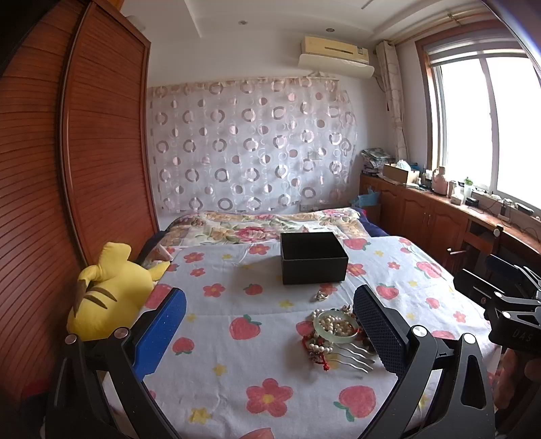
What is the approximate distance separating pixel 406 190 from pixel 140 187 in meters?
2.053

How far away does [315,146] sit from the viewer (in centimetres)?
209.7

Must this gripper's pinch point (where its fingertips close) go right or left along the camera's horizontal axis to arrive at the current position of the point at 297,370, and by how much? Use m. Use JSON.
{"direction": "right", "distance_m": 0.035}

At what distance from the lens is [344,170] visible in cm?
221.1

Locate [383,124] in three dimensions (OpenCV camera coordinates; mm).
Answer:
(1408, -1309, 2060)

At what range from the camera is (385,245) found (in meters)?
0.532

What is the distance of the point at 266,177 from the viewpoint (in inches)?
86.30

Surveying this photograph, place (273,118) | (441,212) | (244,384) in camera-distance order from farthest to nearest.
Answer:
(273,118), (441,212), (244,384)

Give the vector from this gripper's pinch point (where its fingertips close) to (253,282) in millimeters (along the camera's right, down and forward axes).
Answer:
(-34, 72, 278)

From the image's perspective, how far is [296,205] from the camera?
234.3 cm

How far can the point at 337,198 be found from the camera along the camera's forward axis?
7.611 ft

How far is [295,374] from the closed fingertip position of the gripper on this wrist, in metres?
0.176

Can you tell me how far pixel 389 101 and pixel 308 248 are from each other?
2312mm

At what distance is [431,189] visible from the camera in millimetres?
1458

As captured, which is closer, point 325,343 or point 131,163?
point 325,343

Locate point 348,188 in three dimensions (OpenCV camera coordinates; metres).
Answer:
(0.924, -0.491, 2.304)

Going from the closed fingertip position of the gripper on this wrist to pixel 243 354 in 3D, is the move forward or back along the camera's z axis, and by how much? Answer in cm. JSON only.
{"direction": "forward", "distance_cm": 11.9}

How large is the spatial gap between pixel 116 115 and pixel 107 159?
0.832ft

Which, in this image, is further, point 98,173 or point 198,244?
point 198,244

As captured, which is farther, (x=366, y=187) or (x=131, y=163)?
(x=366, y=187)

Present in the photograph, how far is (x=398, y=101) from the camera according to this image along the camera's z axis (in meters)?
1.630

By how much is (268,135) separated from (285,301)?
200.4 cm

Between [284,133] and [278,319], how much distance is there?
6.806 ft

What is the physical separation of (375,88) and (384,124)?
48.4 cm

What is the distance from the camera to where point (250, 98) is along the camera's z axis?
1846 mm

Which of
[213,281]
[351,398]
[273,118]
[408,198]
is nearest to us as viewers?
[351,398]

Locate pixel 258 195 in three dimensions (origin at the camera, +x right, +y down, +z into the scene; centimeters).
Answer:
(-13.1, -37.6, 225.4)
